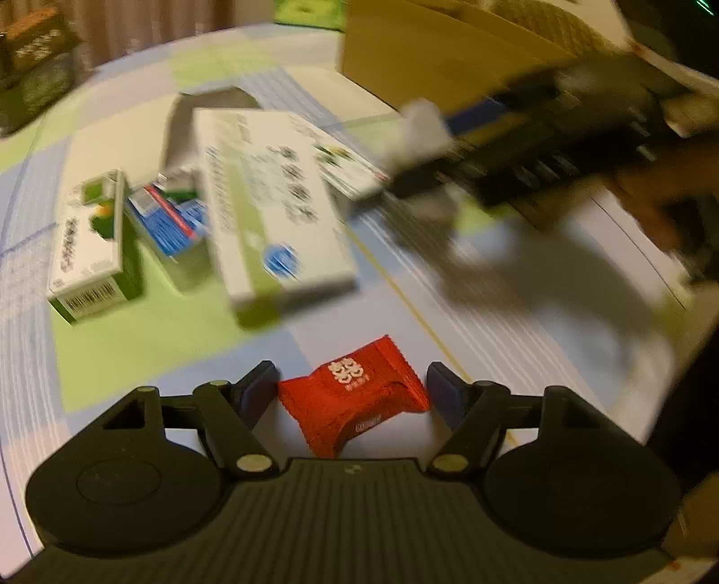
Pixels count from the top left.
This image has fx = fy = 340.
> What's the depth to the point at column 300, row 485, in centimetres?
It's 5.6 cm away.
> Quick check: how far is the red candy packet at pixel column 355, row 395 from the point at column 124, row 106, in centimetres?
About 43.0 cm, straight-line.
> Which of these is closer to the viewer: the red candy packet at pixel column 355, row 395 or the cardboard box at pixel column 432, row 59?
The red candy packet is nearer the lens.
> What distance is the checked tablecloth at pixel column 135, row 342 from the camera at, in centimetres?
16.6 cm.
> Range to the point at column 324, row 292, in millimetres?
The camera is 203 mm from the point at column 324, row 292.
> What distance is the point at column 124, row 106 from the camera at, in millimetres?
Approximately 298 mm.
